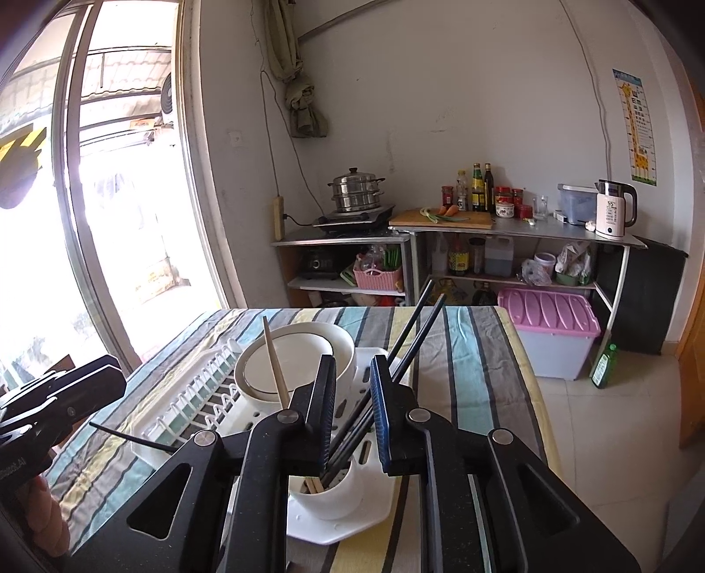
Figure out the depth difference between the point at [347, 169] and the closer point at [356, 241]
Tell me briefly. The point at [347, 169] is 1.1 ft farther back.
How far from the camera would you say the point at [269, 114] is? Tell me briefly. 4.0 ft, roughly.
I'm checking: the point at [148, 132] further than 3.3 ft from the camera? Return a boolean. true
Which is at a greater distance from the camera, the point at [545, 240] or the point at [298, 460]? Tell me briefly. The point at [545, 240] is the farther one.
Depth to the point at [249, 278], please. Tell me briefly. Its depth is about 4.3 ft.
